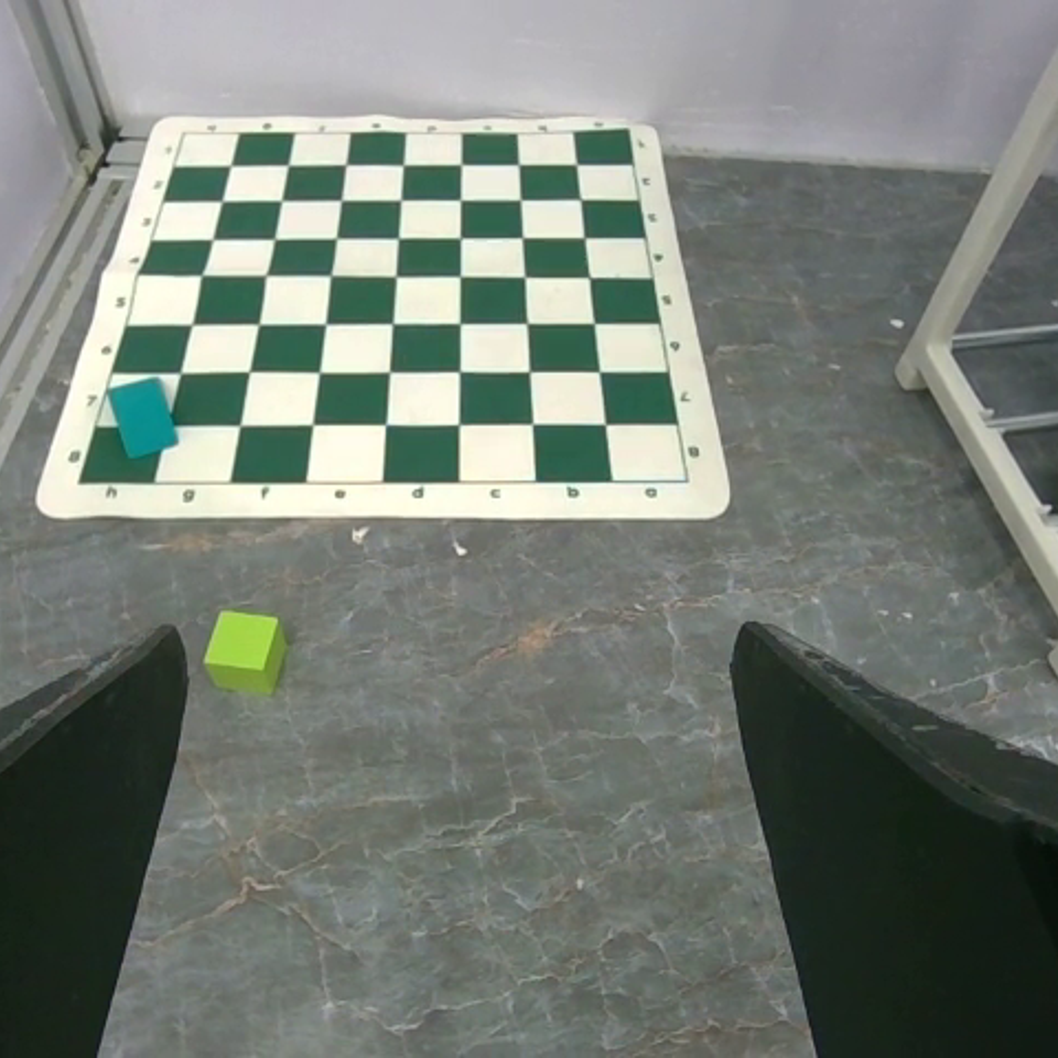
Operator: Is the claim 'the green cube at (247, 649) is not on the right side of the photo' correct?
Robot: Yes
Operator: Which side of the photo is the green cube at (247, 649) on, right or left?
Robot: Left
